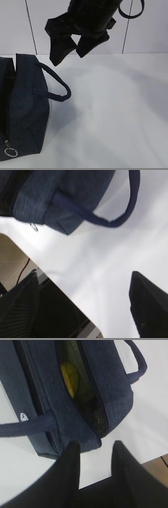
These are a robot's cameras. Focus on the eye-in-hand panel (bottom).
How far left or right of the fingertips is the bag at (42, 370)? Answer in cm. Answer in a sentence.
To line the gripper up with the bag at (42, 370), it needs to move 5.5 cm left.
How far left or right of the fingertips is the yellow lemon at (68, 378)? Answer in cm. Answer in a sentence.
To line the gripper up with the yellow lemon at (68, 378), it needs to move 4.0 cm left.
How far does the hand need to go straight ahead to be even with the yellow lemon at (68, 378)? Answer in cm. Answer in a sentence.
For the fingertips to be even with the yellow lemon at (68, 378), the arm must advance 19.5 cm.
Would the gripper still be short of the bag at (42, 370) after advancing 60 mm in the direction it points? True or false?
true
